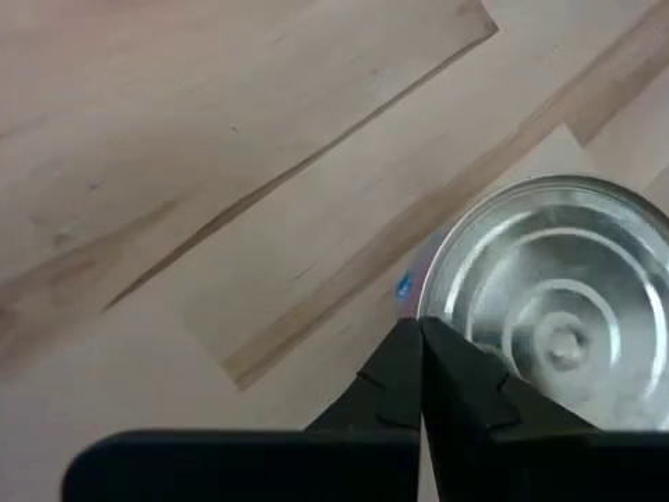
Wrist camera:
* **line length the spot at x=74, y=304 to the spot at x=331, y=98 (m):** 0.100
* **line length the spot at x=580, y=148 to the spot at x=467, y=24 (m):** 0.066
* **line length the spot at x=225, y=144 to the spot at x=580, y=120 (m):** 0.137
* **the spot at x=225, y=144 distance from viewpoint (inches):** 5.7
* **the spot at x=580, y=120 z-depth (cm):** 17.2
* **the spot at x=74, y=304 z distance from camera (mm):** 134
